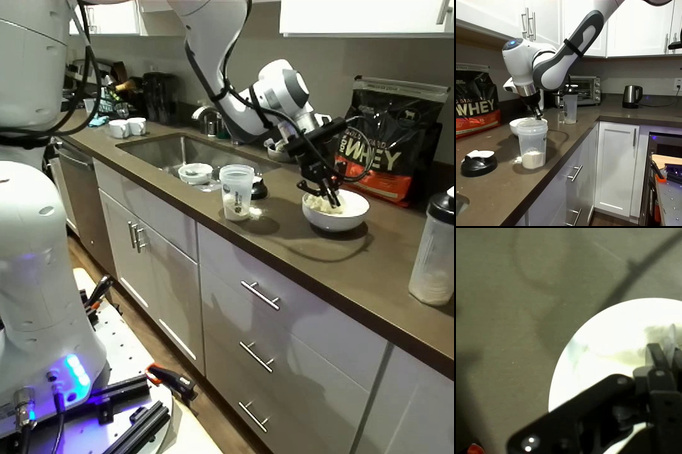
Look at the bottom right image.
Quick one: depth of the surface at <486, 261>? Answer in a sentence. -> I'd estimate 379 mm.
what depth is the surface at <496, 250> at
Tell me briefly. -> 367 mm, roughly.
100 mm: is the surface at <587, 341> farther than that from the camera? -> yes
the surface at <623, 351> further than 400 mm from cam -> no
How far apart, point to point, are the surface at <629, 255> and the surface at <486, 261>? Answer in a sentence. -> My estimate is 204 mm.
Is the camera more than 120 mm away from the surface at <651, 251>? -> yes
